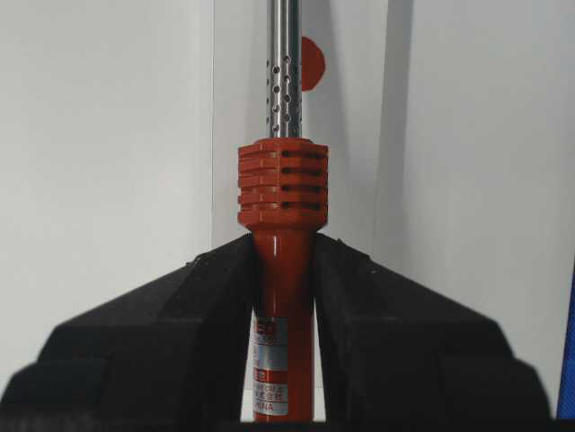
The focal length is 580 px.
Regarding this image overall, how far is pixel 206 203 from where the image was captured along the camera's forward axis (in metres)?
0.212

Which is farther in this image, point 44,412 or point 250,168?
point 250,168

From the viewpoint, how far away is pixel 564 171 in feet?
0.715

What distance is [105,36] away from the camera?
0.655ft

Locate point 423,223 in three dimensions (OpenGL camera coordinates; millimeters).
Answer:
(52, 0, -218)

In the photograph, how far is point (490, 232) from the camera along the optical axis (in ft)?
0.724

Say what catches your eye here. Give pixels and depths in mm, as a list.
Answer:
- soldering iron (283,193): 145 mm

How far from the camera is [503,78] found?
0.210 metres

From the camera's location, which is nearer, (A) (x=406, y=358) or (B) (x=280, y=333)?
(A) (x=406, y=358)

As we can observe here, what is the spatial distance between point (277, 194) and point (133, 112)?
0.085m

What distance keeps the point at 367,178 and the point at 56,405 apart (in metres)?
0.153

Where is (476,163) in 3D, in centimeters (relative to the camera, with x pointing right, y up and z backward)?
(7.1, 2.3, -21.5)

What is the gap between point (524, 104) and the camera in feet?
0.698

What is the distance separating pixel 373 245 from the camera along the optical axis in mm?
218

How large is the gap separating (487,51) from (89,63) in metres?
0.140

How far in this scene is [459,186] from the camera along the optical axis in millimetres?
217

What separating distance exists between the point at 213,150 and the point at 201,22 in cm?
4.4

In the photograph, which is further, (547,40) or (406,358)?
(547,40)
